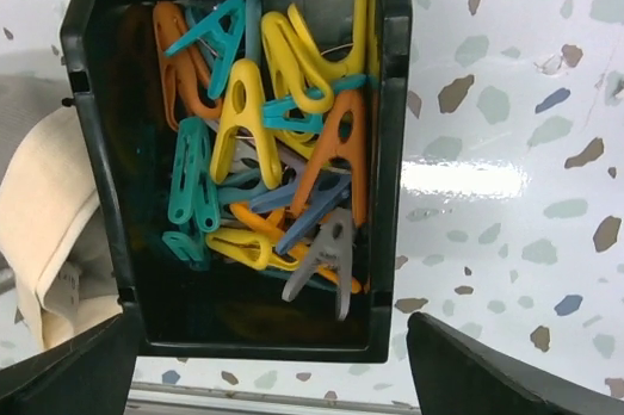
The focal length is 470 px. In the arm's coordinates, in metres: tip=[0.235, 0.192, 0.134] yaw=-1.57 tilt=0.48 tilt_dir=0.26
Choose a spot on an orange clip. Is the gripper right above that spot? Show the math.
Orange clip: pixel (183, 73)
Where the gripper would land: (295, 240)
Error right in the image ≈ -0.054 m
Error up in the image ≈ 0.073 m
Image right, in the arm's axes = (cos(yaw), sin(yaw)) = (cos(-1.57), sin(-1.57)) = (0.001, -1.000)
Image up, in the arm's axes = (-sin(yaw), cos(yaw)) = (1.000, 0.001)
Move = error right * image right + error up * image up = -0.054 * (0.001, -1.000) + 0.073 * (1.000, 0.001) = (0.073, 0.054) m
Target = tip + move = (0.235, 0.192) + (0.073, 0.054) = (0.308, 0.246) m
Distance to move = sqrt(0.073^2 + 0.054^2) = 0.091 m
Lined up (within 0.02 m)? 0.091 >= 0.02, so no
